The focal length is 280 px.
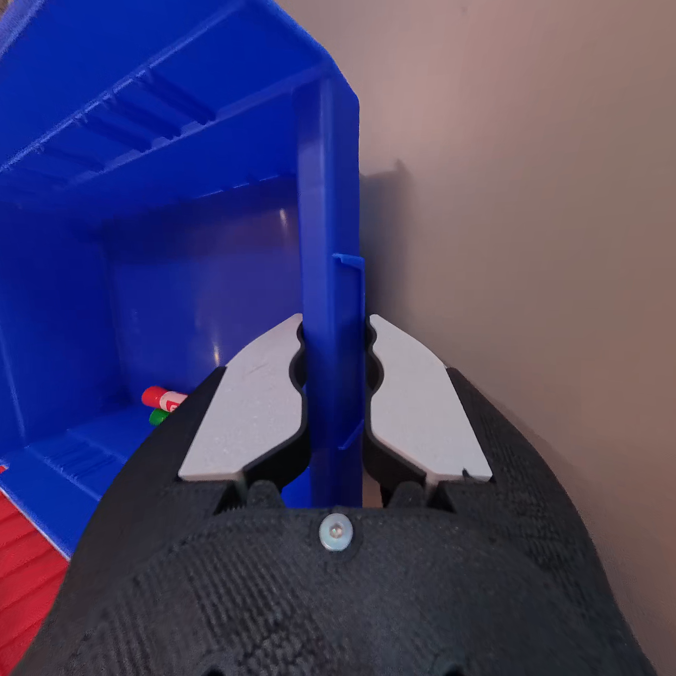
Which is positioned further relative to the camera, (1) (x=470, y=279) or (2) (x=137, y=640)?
(1) (x=470, y=279)

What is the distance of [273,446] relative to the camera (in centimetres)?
6.8

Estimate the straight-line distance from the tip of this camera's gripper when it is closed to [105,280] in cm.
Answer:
26.4

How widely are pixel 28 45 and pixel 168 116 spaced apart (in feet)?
0.132

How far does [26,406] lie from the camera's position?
23.7 cm

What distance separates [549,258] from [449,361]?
0.058m

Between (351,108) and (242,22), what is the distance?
0.133 ft

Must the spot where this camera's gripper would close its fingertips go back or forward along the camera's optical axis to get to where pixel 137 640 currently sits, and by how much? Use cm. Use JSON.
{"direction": "back", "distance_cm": 10.6}

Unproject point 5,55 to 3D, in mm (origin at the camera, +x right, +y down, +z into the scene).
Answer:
(-112, -96, 96)

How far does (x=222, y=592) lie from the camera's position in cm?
4.3

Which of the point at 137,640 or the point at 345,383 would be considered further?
the point at 345,383

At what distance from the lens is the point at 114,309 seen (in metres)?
0.280

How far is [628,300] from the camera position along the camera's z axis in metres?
0.103

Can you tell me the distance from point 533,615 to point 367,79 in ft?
0.616

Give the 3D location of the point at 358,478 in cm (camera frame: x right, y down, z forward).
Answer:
(1.0, 6.9, 13.9)

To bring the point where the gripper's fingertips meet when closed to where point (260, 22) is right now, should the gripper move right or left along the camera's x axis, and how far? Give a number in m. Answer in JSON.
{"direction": "left", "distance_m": 0.022}

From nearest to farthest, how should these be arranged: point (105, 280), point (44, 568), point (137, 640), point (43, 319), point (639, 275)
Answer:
1. point (137, 640)
2. point (639, 275)
3. point (43, 319)
4. point (105, 280)
5. point (44, 568)

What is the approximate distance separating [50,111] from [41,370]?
216 mm

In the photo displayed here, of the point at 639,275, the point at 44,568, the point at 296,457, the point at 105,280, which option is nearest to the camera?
the point at 296,457

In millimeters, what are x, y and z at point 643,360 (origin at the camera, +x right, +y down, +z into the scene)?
(112, 8, 104)

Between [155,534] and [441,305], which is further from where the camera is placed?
[441,305]

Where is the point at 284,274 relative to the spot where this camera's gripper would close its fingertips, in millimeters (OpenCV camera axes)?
(-32, -30, 28)

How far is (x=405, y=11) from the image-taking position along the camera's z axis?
0.122 metres

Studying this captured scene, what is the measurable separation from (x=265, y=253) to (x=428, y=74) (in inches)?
4.60

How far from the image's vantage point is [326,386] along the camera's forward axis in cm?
11.3

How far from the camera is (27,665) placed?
0.039 meters

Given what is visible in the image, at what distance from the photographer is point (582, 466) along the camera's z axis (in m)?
0.119
